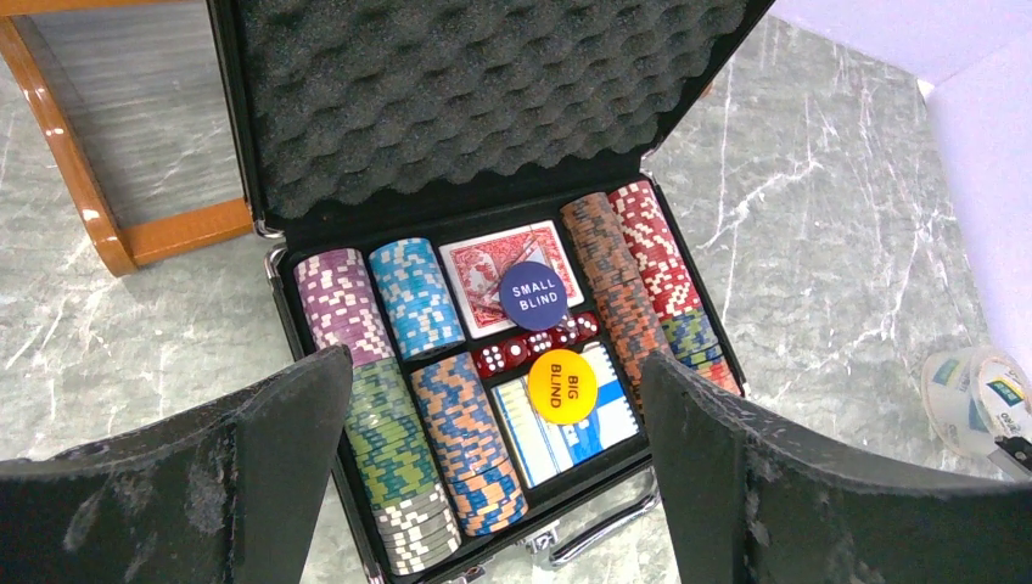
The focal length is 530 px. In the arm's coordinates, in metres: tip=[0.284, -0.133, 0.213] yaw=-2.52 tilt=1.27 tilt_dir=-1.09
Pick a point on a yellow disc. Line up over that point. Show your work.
Yellow disc: at (560, 380)
Where the gripper would land: (386, 417)
Gap right in the picture: about 0.112 m
Gap up in the picture: about 0.031 m
Picture right, in the arm's axes = (cos(yaw), sin(yaw)) = (cos(-2.52), sin(-2.52)) = (-0.813, -0.582)
Picture up, in the arm's axes = (-sin(yaw), cos(yaw)) = (0.582, -0.813)
Move = gap right * picture right + gap up * picture up = 0.112 * (-0.813, -0.582) + 0.031 * (0.582, -0.813) = (-0.073, -0.090) m
Goal = tip + move = (0.284, -0.133) + (-0.073, -0.090) = (0.211, -0.223) m
Length of the move = sqrt((-0.073)^2 + (-0.090)^2) = 0.116 m
Already lined up (within 0.02 m)? 0.116 >= 0.02, so no
